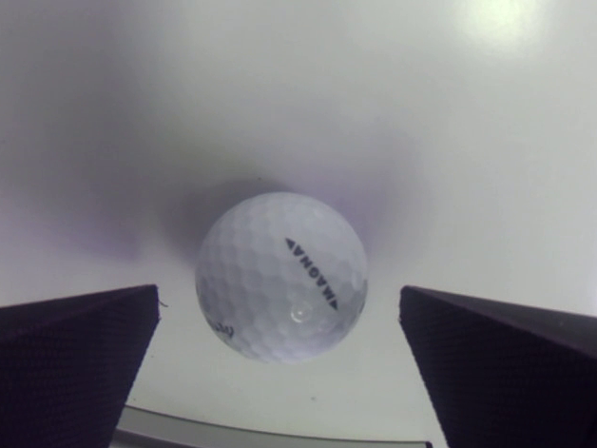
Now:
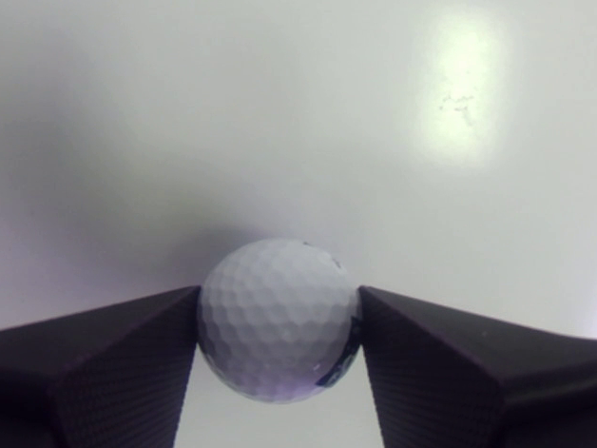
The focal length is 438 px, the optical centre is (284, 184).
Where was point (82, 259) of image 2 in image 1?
[66, 79]
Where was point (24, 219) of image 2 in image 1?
[2, 41]
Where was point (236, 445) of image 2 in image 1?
hidden
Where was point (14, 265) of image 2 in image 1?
out of view
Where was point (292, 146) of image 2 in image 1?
out of view
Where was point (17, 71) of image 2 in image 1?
out of view
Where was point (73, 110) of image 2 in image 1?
out of view
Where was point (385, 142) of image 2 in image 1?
out of view
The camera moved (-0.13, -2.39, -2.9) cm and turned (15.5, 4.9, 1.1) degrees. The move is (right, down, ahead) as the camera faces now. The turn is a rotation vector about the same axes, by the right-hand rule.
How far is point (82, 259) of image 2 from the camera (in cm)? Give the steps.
Match in image 1: (66, 79)
Lens distortion: too large to triangulate
Depth ≈ 13.4 cm
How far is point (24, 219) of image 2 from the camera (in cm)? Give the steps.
Match in image 1: (2, 41)
Lens distortion: too large to triangulate
Depth ≈ 13.1 cm
